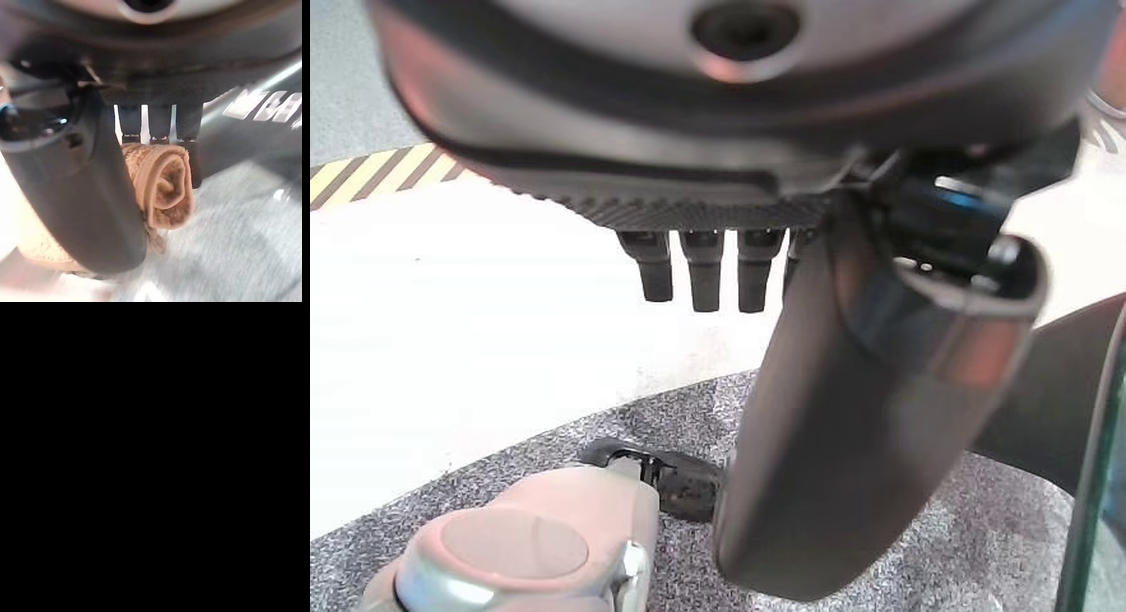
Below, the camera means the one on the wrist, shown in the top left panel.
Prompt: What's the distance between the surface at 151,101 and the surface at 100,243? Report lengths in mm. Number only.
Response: 56

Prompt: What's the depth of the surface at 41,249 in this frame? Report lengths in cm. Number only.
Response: 11.2

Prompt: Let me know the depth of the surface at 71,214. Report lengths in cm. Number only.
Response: 5.6

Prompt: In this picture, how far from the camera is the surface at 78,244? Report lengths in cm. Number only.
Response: 6.4

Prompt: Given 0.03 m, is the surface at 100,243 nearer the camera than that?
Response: no

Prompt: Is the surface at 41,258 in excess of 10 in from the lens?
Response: no

